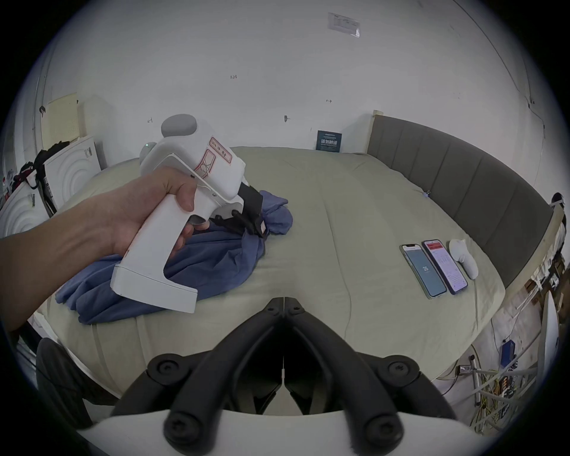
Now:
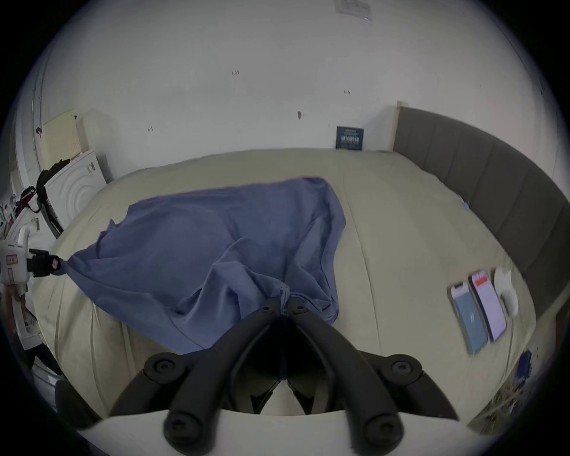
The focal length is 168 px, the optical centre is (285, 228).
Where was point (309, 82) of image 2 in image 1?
[296, 90]
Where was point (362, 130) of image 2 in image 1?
[340, 134]
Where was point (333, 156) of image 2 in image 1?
[313, 156]
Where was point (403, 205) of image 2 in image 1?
[364, 190]
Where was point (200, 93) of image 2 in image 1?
[199, 92]
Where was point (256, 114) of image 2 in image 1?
[248, 115]
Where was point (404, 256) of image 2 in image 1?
[360, 219]
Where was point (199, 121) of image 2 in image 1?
[196, 118]
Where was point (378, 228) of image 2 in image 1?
[341, 202]
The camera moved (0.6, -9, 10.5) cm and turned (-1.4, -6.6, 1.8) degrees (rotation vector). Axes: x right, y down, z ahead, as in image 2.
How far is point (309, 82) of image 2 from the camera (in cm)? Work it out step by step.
In image 1: (296, 90)
Lens distortion: too large to triangulate
Depth: about 67.5 cm
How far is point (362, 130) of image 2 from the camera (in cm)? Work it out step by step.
In image 1: (340, 134)
Lens distortion: too large to triangulate
Depth: about 84.2 cm
